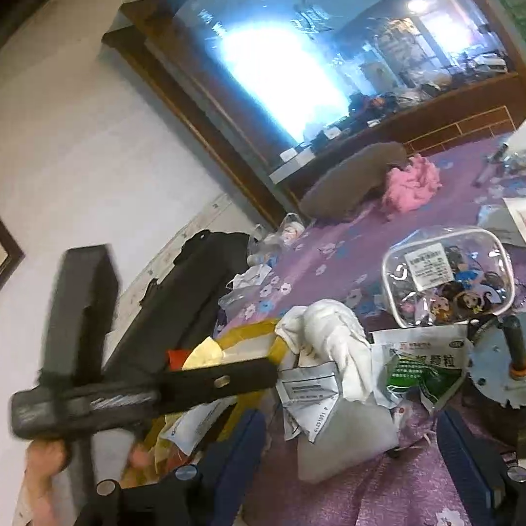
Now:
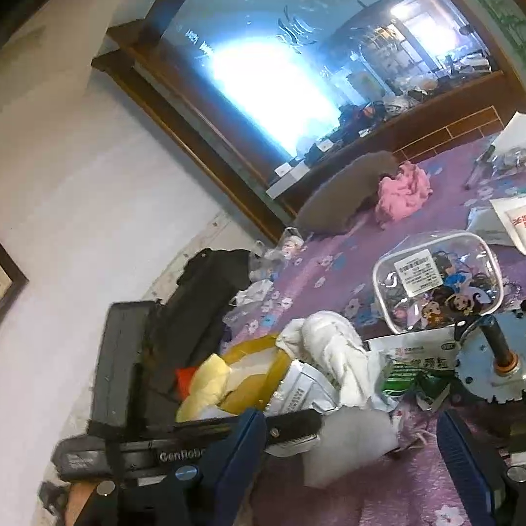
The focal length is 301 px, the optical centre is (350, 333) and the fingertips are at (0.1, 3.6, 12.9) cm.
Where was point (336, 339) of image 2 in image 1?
[339, 329]
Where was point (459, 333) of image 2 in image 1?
[472, 331]
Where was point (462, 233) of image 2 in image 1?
[476, 229]
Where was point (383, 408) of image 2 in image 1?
[385, 404]
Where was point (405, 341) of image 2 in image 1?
[411, 336]
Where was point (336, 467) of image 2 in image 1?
[332, 463]
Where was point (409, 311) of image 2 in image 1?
[418, 305]
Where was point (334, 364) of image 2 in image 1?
[336, 356]
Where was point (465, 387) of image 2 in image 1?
[477, 389]
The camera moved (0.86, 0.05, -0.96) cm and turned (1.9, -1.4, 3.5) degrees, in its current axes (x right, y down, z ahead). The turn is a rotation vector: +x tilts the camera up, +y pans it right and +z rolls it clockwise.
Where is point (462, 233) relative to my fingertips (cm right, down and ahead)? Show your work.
Same point in image 1: (476, 229)
Lens distortion: too large to triangulate
Estimated depth ≈ 21.2 cm
Right of the camera ≈ 8.7 cm
Down from the camera ≈ -7.7 cm
From the fingertips = (right, down, depth) − fingertips = (8.7, -7.7, 21.2) − (0.1, 3.6, 12.9) = (8.6, -11.3, 8.3) cm
Between the fingers? no
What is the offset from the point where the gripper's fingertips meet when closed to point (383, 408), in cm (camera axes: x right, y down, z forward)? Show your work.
Same point in image 1: (385, 404)
Lens distortion: small
Without the rotation = (385, 404) rotated by (-1.9, 1.4, -3.5) degrees = (397, 412)
Shift in x = 397 − 383 = 14 px
Pixels from centre = 397 − 350 = 47 px
Depth = (focal length × move right − pixels from centre × move ahead) / shift = (301 × 0.86 − 47 × (-0.96)) / 14 = (258.86 − (-45.12)) / 14 = 303.98 / 14 = 21.7 cm
Right of the camera ≈ 2.4 cm
Down from the camera ≈ 5.6 cm
From the fingertips = (right, down, depth) − fingertips = (2.4, 5.6, 21.7) − (0.1, 3.6, 12.9) = (2.3, 2.0, 8.8) cm
Between the fingers? no
